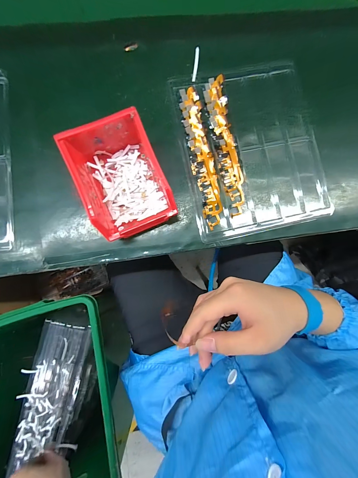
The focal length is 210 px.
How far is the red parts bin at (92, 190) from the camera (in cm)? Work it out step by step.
Edges: (94, 121), (141, 232)
True span ~ 16.8 cm
Span in pixels = sqrt((141 - 94)**2 + (232 - 121)**2) = 121 px
Depth = focal length * true span / span in pixels = 210 * 16.8 / 121 = 29.2 cm
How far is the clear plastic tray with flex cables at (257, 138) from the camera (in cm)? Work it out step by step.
Edges: (230, 73), (268, 229)
True span ~ 26.5 cm
Span in pixels = sqrt((268 - 230)**2 + (229 - 73)**2) = 161 px
Depth = focal length * true span / span in pixels = 210 * 26.5 / 161 = 34.6 cm
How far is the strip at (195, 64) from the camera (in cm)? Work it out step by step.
Edges: (198, 46), (193, 82)
True span ~ 5.9 cm
Span in pixels = sqrt((198 - 193)**2 + (82 - 46)**2) = 36 px
Depth = focal length * true span / span in pixels = 210 * 5.9 / 36 = 34.4 cm
